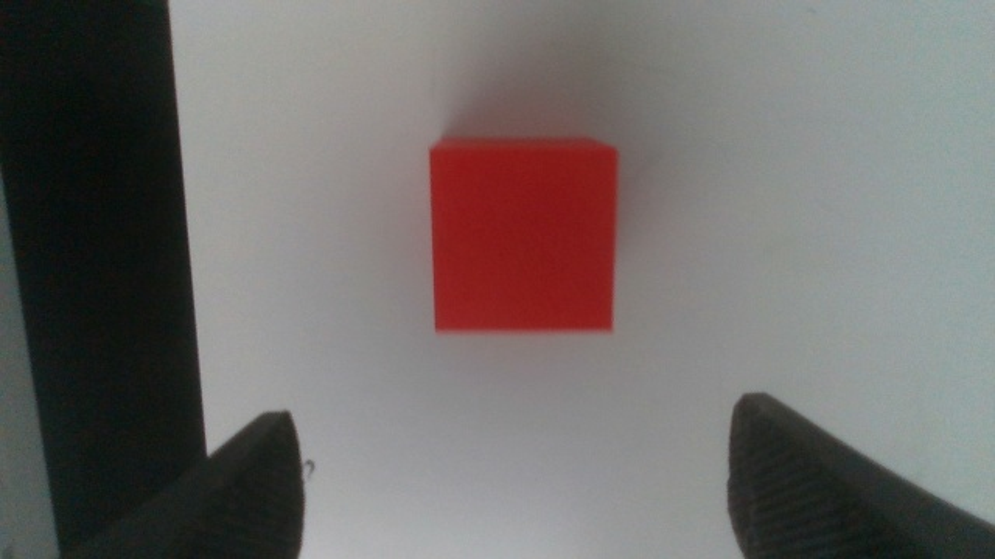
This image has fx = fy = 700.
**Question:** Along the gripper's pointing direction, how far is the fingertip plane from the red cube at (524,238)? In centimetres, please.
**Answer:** around 6.7 centimetres

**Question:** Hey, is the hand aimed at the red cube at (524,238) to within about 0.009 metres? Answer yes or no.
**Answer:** no

